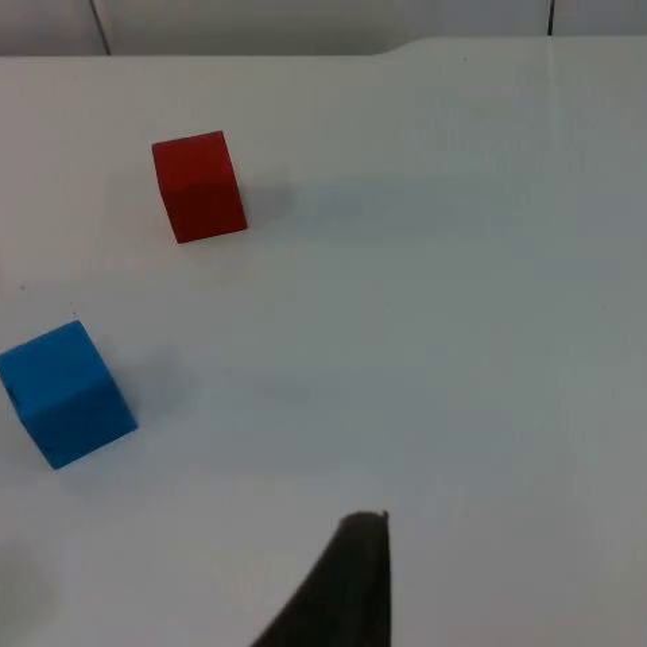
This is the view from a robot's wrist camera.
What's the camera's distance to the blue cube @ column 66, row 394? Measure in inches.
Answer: 16.8 inches
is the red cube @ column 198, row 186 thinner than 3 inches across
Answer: yes
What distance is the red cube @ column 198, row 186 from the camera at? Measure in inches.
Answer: 21.1 inches
